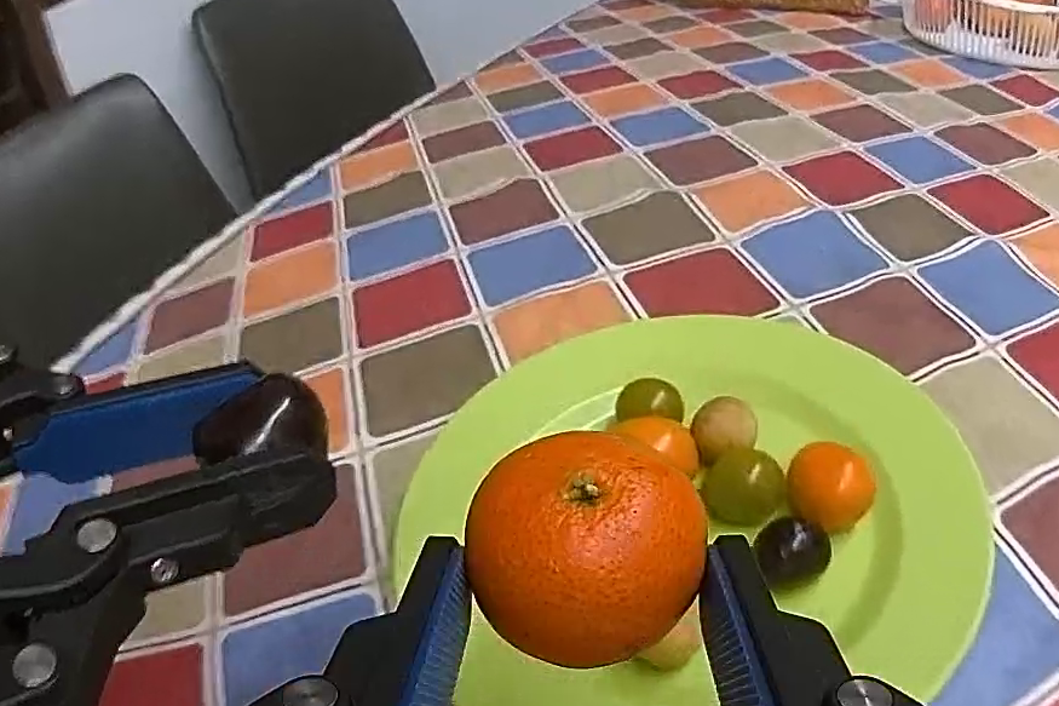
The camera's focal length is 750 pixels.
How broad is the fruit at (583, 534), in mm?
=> It measures about 38 mm.
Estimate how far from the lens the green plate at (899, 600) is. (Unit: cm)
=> Maybe 22.8 cm.
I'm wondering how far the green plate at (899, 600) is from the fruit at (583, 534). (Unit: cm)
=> 17.2 cm
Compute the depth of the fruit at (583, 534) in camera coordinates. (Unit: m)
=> It's 0.105 m away.
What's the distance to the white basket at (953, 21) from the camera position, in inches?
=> It's roughly 27.3 in from the lens.
